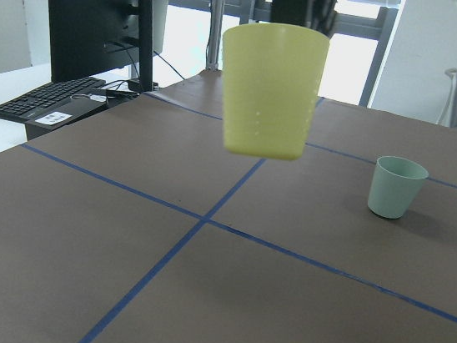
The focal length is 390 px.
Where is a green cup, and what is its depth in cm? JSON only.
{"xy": [399, 177], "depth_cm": 60.1}
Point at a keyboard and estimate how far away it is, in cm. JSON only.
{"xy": [49, 96], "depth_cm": 110.3}
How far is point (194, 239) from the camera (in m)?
0.544
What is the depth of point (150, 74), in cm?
109.9
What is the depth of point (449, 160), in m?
0.876
